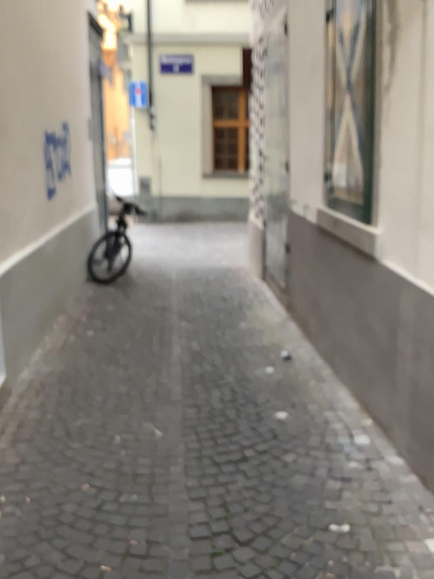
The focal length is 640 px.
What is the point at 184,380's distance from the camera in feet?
13.8

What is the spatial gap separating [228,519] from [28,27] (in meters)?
3.89

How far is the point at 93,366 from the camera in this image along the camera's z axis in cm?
442

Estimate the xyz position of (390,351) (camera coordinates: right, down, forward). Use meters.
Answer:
(0.88, 0.31, 3.21)

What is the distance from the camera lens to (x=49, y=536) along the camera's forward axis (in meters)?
2.47

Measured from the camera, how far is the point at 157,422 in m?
3.58

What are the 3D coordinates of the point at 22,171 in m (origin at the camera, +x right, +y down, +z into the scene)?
(-1.38, -0.83, 4.58)

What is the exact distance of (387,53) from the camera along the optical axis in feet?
10.2

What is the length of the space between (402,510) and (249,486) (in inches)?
26.4

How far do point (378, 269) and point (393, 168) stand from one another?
0.56 metres

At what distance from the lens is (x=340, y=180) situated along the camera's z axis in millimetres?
4074

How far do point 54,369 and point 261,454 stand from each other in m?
1.74

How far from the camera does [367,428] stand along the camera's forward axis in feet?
11.1

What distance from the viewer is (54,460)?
308 cm

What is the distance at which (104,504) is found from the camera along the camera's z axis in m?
2.72

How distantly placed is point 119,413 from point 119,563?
1.39 m

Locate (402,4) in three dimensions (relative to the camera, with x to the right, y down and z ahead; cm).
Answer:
(84, -129, 288)
